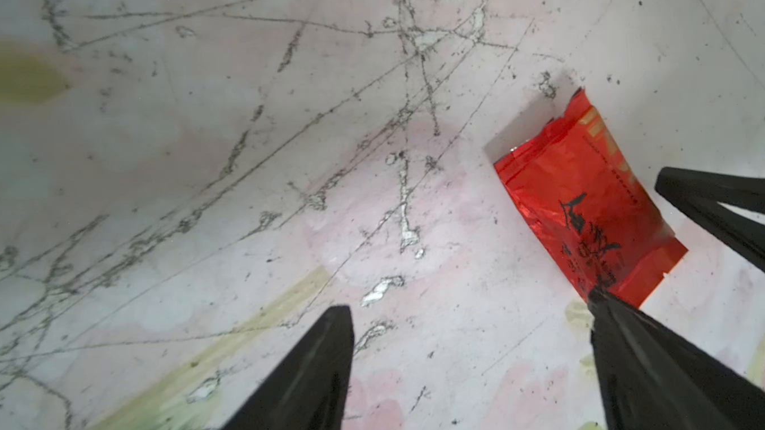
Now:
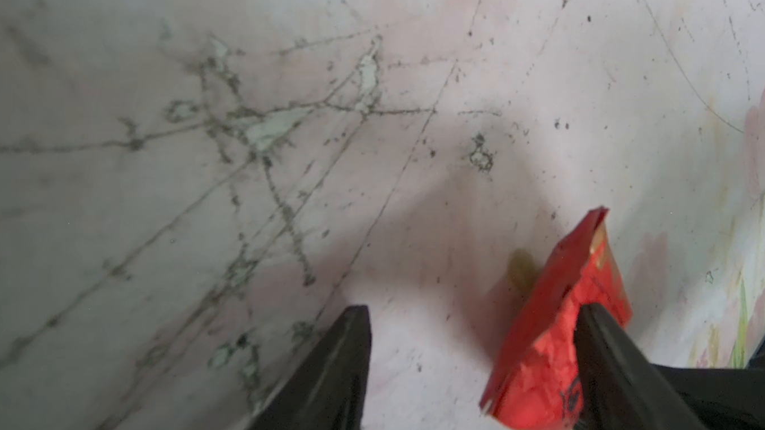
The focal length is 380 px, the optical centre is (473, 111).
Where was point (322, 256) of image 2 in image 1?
[445, 121]
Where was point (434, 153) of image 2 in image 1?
[514, 76]
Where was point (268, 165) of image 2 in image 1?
[423, 59]
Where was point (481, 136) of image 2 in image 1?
[548, 73]
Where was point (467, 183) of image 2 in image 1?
[536, 103]
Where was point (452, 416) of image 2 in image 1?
[516, 270]
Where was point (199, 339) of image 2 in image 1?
[383, 145]
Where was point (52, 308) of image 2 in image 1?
[332, 104]
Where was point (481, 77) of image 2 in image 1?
[550, 32]
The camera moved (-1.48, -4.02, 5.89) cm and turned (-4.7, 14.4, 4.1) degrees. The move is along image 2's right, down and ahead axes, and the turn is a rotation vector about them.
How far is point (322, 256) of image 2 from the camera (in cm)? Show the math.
Match in image 1: (445, 121)
Lens distortion: small, but non-square pixels can throw off triangulation
Depth ~ 9.4 cm
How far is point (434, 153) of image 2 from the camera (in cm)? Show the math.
Match in image 1: (514, 76)
Lens distortion: small
Corrected for the turn = (514, 76) rotated by (4.7, -14.4, -4.1) degrees = (414, 44)
Parallax in y = 44 - 153 = -109 px
Pixels from centre = 44 - 111 = -67 px
Depth = (focal length * move down - pixels from centre * move ahead) / parallax = (380 * (-4.02) - (-67) * 5.89) / (-109) = (-1527.6 - (-394.63)) / (-109) = -1132.97 / (-109) = 10.4 cm
